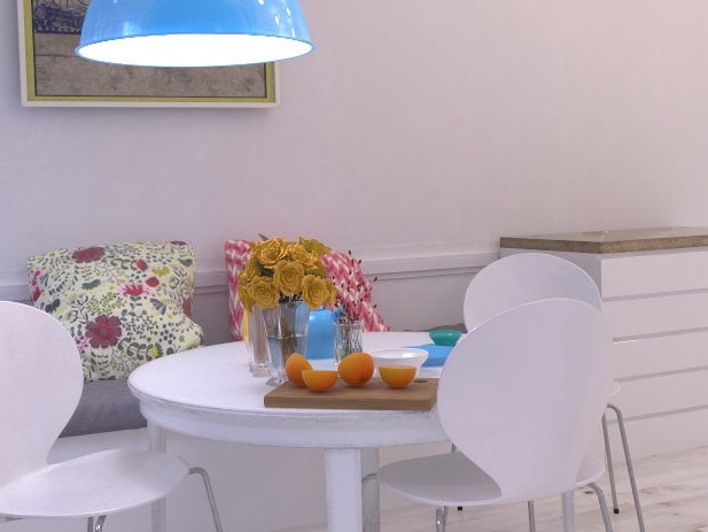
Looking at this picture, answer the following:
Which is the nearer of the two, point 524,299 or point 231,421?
point 231,421

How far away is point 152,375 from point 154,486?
14.1 inches

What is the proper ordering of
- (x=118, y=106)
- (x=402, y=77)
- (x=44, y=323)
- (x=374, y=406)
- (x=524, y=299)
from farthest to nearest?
(x=402, y=77) > (x=118, y=106) > (x=524, y=299) > (x=44, y=323) > (x=374, y=406)

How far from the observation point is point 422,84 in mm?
4270

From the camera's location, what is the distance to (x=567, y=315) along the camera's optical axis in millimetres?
2042

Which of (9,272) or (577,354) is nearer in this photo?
(577,354)

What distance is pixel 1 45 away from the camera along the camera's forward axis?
3.50m

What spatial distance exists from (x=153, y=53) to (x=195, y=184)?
4.11 ft

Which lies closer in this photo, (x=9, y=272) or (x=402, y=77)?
(x=9, y=272)

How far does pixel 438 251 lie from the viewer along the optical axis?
14.2ft

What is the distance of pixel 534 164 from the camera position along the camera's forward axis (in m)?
4.55

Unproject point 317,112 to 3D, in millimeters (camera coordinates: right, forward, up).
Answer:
(-148, 4060, 618)

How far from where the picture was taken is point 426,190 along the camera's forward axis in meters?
4.31

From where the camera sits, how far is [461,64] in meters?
4.35

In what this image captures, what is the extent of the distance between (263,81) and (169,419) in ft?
6.33

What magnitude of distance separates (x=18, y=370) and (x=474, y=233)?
2.46m

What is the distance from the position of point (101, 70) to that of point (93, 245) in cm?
63

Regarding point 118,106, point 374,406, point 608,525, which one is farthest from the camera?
point 118,106

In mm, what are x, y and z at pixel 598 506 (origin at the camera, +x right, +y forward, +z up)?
(806, 3421, -790)

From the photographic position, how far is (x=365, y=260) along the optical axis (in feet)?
13.7

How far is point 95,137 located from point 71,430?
1.21 meters

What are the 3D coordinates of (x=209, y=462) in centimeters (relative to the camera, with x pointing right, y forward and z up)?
(-44, 314, -60)

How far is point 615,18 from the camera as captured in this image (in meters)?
4.72
